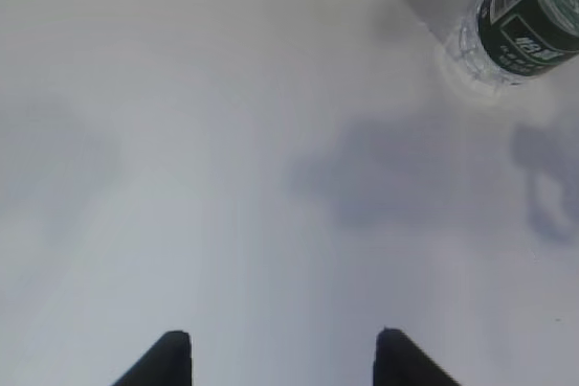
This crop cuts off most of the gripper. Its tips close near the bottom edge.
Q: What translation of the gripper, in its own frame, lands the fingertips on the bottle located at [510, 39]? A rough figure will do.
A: You'd move 12 cm right, 7 cm up and 19 cm forward.
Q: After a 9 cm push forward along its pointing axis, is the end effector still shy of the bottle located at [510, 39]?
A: yep
